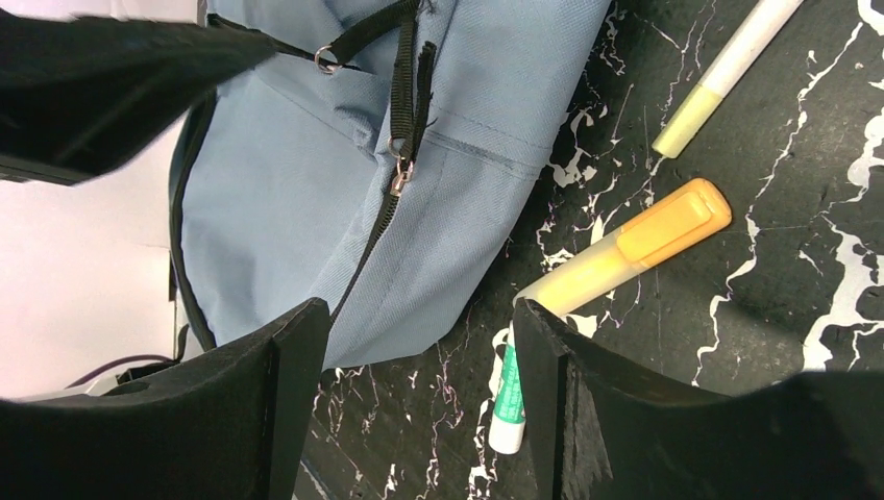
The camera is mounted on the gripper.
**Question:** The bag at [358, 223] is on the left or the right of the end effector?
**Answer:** left

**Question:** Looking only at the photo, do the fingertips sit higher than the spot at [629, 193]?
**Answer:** nope

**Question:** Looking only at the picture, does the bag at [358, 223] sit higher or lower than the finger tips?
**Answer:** higher

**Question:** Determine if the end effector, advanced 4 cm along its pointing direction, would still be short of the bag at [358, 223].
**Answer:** yep

